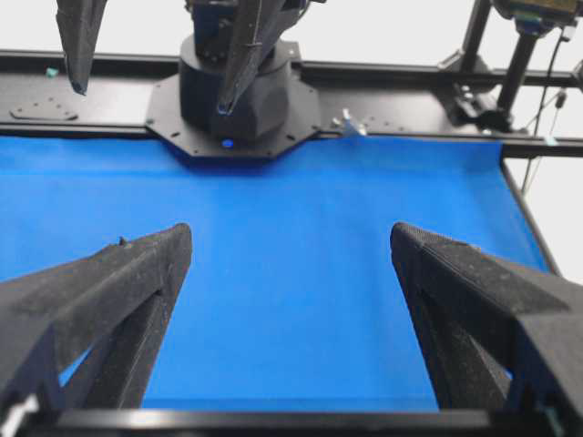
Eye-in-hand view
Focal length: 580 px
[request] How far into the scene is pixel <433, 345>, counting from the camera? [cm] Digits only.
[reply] 13.2
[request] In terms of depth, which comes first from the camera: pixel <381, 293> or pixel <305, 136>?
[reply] pixel <381, 293>
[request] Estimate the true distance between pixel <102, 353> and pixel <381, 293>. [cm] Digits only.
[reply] 41.0
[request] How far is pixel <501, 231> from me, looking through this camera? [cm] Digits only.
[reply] 58.9
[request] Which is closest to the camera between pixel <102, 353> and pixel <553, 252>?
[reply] pixel <102, 353>
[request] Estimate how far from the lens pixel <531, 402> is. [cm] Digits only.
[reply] 8.6
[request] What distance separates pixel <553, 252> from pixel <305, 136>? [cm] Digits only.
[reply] 28.4
